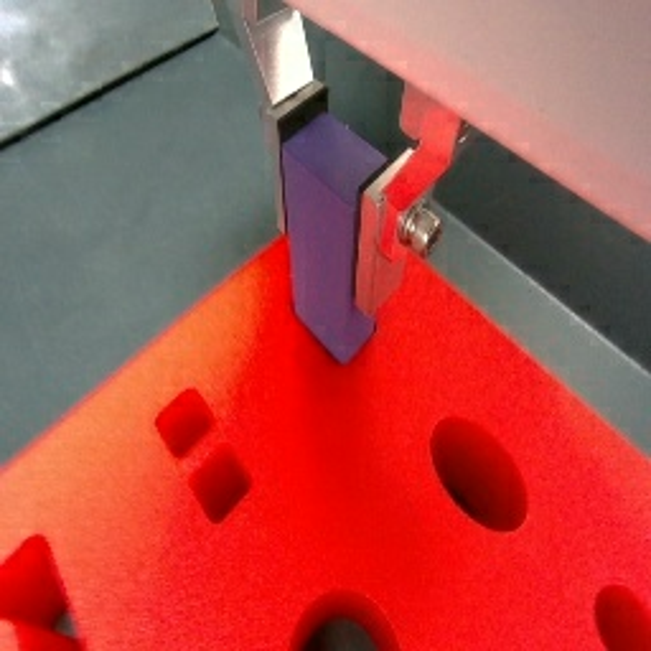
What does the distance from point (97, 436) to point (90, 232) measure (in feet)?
0.53

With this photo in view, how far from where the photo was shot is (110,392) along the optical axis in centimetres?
16.5

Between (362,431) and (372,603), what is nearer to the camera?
(372,603)

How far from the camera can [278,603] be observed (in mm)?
125

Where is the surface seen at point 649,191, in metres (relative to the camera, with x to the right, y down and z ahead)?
(0.048, -0.015, 0.058)

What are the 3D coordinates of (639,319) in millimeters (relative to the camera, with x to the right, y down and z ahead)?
(173, -2, 212)

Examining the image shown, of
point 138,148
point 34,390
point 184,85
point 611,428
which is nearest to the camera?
point 611,428

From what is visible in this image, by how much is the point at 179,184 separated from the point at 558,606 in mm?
290

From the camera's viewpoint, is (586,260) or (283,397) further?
(586,260)

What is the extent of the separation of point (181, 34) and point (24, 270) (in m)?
0.23

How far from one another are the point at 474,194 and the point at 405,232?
0.558 feet

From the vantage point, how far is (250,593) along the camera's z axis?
127 mm

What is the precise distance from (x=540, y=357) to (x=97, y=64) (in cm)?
39.6

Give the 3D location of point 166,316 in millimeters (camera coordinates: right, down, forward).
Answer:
(-93, -4, 243)

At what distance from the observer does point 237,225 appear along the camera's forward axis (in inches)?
10.89

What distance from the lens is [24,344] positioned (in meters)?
0.24

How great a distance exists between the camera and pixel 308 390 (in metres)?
0.17

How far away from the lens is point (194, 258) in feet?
0.87

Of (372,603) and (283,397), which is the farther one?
(283,397)

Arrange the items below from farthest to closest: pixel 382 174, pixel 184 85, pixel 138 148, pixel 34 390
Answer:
1. pixel 184 85
2. pixel 138 148
3. pixel 34 390
4. pixel 382 174

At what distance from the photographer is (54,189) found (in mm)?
300

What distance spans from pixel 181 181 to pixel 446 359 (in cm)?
22.2

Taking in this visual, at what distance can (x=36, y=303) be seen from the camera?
9.83 inches
